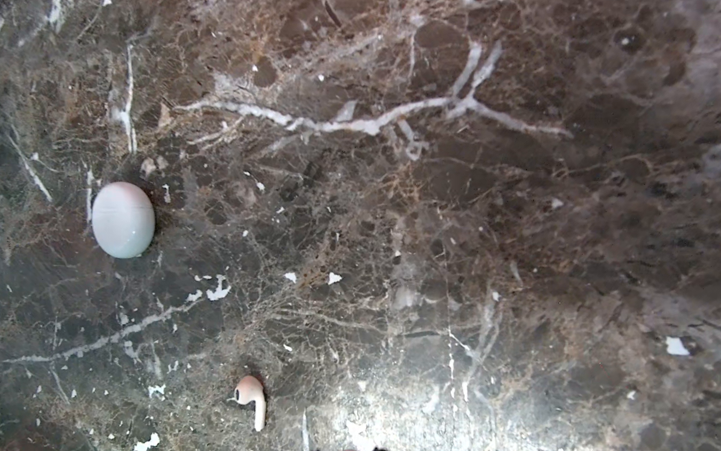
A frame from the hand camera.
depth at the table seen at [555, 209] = 16 centimeters
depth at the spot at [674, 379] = 14 centimeters
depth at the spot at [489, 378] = 17 centimeters
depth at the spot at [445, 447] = 17 centimeters
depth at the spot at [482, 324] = 17 centimeters
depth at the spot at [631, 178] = 15 centimeters
